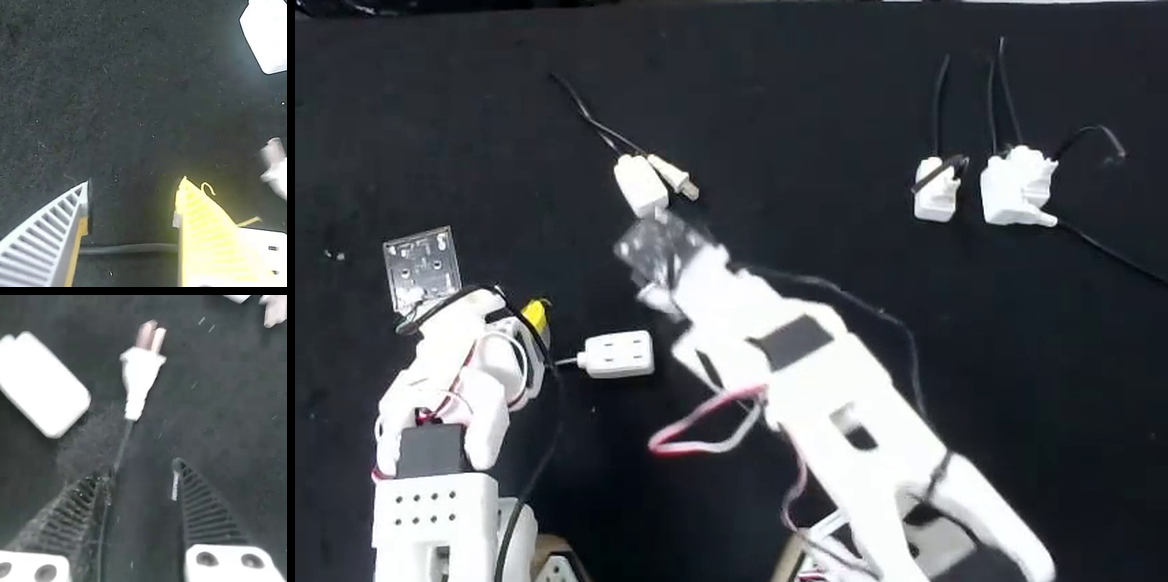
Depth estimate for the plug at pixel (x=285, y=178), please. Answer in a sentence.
From the viewpoint of this photo, the plug at pixel (x=285, y=178) is 20.4 cm away.
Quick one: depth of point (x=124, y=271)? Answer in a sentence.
Point (x=124, y=271) is at a depth of 17.1 cm.
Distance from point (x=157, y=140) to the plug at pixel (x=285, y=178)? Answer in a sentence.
A string stretched from the plug at pixel (x=285, y=178) to point (x=157, y=140) would measure 8.2 cm.
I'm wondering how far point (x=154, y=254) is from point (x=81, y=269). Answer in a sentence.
Measured in 3D, the distance from point (x=81, y=269) to point (x=154, y=254) is 4.0 cm.
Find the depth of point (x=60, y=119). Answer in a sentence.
The camera is separated from point (x=60, y=119) by 18.8 cm.
